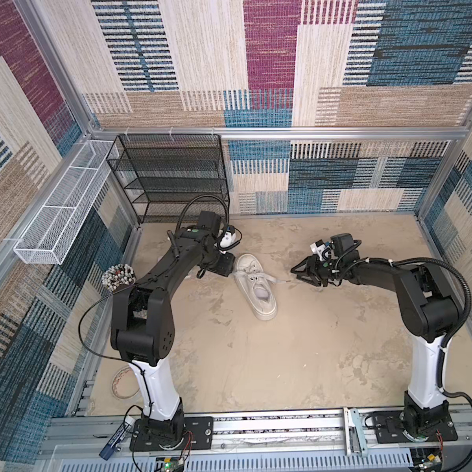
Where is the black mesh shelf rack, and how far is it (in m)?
(167, 179), 1.119 m
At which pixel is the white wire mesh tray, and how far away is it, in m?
(59, 220), 0.750 m
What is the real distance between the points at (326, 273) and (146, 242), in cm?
71.1
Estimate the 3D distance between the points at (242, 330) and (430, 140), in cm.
89.5
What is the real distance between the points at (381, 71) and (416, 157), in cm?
35.9
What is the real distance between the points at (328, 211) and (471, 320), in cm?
63.4
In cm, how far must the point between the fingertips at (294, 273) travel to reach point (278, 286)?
8.0
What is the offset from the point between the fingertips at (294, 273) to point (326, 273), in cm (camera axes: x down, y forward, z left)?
-1.0, -8.8, -8.9
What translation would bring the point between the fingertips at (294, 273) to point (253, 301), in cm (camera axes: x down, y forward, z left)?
8.3, -5.6, 13.1
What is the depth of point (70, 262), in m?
0.86
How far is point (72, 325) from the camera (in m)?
0.86
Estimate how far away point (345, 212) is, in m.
1.27
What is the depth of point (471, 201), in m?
0.97
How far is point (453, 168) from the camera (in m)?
1.05
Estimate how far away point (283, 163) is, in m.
1.08
